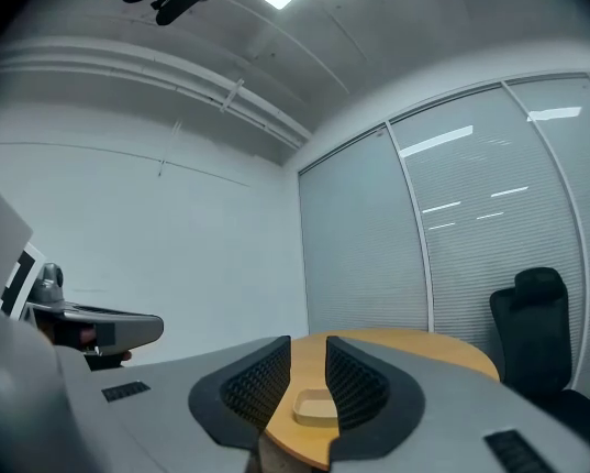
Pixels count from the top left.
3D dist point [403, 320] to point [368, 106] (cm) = 181
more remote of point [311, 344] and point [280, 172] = point [280, 172]
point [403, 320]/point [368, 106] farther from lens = point [368, 106]
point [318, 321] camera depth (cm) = 133
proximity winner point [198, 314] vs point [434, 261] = point [434, 261]
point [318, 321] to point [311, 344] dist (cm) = 59
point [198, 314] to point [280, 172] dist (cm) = 170
